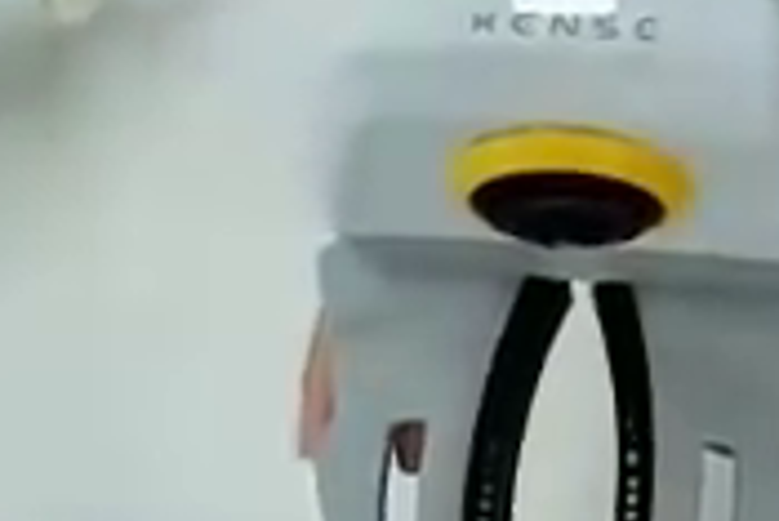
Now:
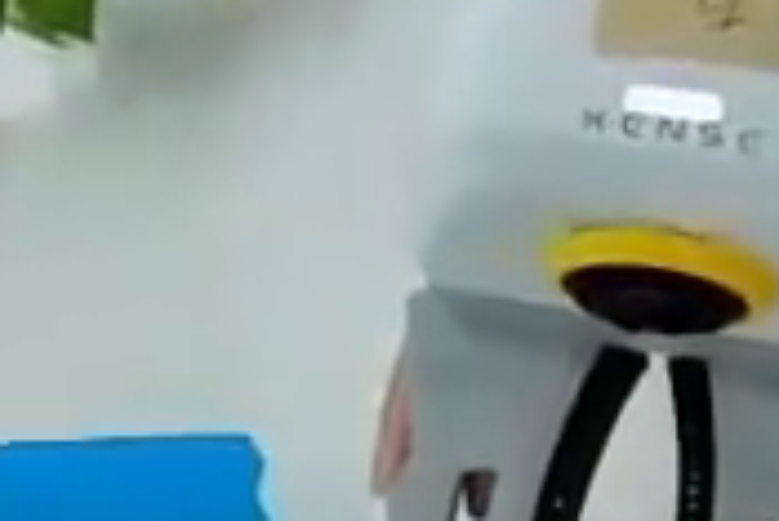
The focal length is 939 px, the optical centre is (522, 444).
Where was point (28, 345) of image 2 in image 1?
out of view
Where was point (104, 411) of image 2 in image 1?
out of view
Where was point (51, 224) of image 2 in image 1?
out of view
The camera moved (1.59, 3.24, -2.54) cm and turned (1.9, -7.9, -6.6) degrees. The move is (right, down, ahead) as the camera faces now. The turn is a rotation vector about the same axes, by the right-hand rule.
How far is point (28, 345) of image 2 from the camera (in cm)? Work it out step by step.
Same point in image 1: out of view, so can't triangulate
Depth by eye ≈ 41.2 cm
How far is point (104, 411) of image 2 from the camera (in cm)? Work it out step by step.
Same point in image 1: out of view, so can't triangulate
Depth by eye ≈ 36.9 cm
